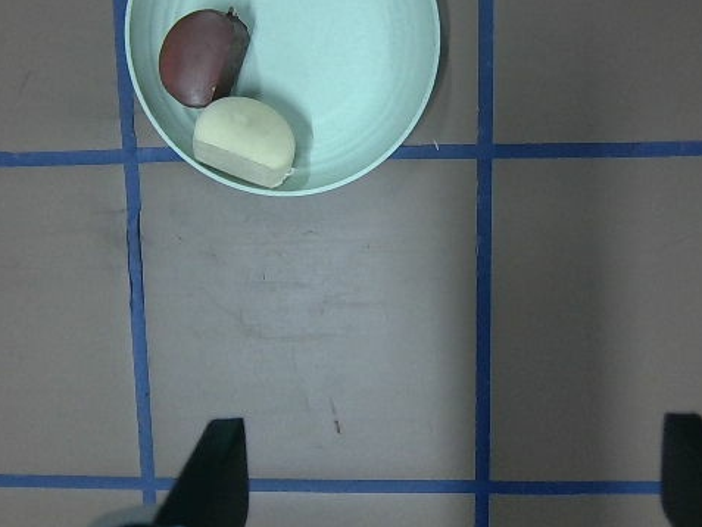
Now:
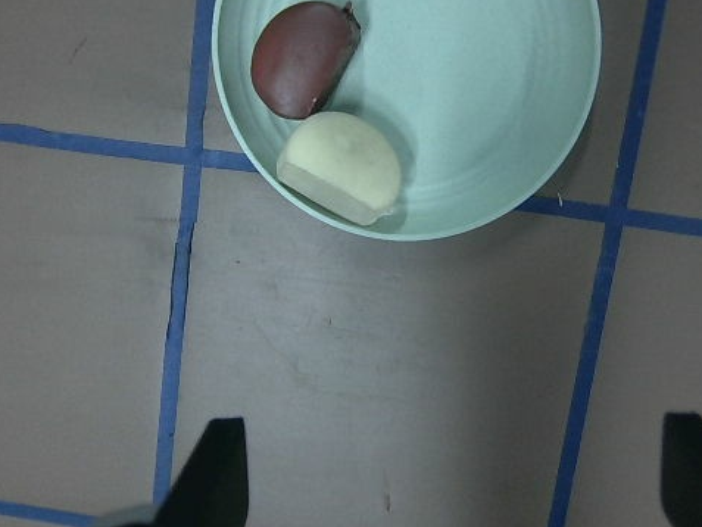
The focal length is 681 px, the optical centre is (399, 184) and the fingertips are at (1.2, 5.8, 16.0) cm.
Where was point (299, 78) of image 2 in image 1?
[198, 73]
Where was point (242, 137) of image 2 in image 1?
[162, 130]
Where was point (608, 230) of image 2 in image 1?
[480, 164]
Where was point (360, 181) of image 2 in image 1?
[259, 147]
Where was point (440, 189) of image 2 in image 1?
[334, 150]
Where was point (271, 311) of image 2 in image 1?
[214, 275]
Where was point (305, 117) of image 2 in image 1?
[208, 103]
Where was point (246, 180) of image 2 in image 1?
[176, 168]
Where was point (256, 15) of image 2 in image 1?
[162, 31]
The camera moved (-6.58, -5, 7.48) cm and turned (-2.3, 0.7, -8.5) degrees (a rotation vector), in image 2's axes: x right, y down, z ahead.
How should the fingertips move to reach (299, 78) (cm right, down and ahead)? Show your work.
In image 1: (198, 73)
Lens distortion: small
Corrected for the turn = (198, 73) rotated by (2.3, -0.7, 8.5) degrees = (208, 15)
Disparity in x = 208 - 299 = -91 px
Pixels from centre = 208 - 399 = -191 px
Depth = (focal length × move right - pixels from centre × move ahead) / disparity = (681 × (-6.58) - (-191) × 7.48) / (-91) = (-4480.98 - (-1428.68)) / (-91) = -3052.3 / (-91) = 33.5 cm
Right of the camera = (x - centre x) × depth / focal length = (299 - 399) × 33.5 / 681 = -4.9 cm
Down from the camera = (y - centre y) × depth / focal length = (78 - 184) × 33.5 / 681 = -5.2 cm
From the fingertips = (right, down, depth) - fingertips = (-4.9, -5.2, 33.5) - (1.2, 5.8, 16.0) = (-6.1, -11.0, 17.5) cm
If I closed now, would that point be between the fingertips? no
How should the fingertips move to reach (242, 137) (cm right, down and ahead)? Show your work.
In image 1: (162, 130)
Lens distortion: small
Corrected for the turn = (162, 130) rotated by (2.3, -0.7, 8.5) degrees = (164, 67)
Disparity in x = 164 - 242 = -78 px
Pixels from centre = 164 - 399 = -235 px
Depth = (focal length × move right - pixels from centre × move ahead) / disparity = (681 × (-6.58) - (-235) × 7.48) / (-78) = (-4480.98 - (-1757.8)) / (-78) = -2723.18 / (-78) = 34.9 cm
Right of the camera = (x - centre x) × depth / focal length = (242 - 399) × 34.9 / 681 = -8.0 cm
Down from the camera = (y - centre y) × depth / focal length = (137 - 184) × 34.9 / 681 = -2.4 cm
From the fingertips = (right, down, depth) - fingertips = (-8.0, -2.4, 34.9) - (1.2, 5.8, 16.0) = (-9.2, -8.2, 18.9) cm
If I closed now, would that point be between the fingertips? no
